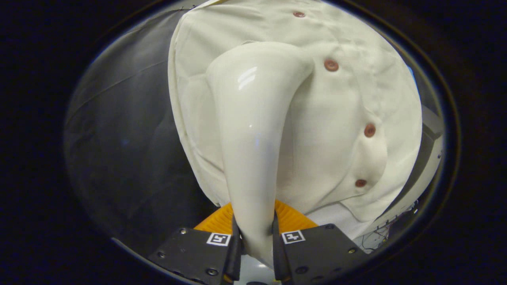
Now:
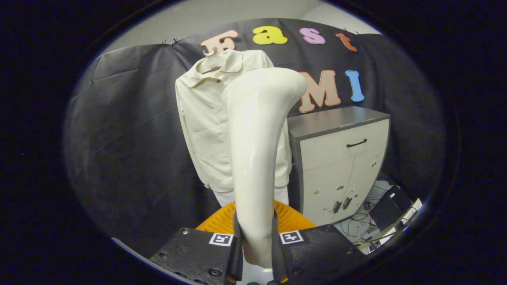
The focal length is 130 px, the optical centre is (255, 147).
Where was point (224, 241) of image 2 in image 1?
on the gripper
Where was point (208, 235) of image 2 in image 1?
on the gripper
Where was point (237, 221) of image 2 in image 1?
on the gripper
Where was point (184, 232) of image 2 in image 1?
on the gripper
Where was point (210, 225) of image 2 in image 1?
on the gripper
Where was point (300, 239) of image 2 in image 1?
on the gripper
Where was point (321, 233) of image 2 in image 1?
on the gripper
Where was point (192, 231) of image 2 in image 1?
on the gripper
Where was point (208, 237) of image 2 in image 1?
on the gripper
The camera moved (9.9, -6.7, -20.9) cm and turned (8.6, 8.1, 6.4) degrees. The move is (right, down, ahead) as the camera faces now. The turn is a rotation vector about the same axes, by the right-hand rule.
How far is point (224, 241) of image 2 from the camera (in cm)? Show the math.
Match in image 1: it moves with the camera, so can't triangulate
Depth by eye ≈ 5.8 cm
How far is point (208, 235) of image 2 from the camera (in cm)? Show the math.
Match in image 1: it moves with the camera, so can't triangulate
Depth by eye ≈ 6.2 cm
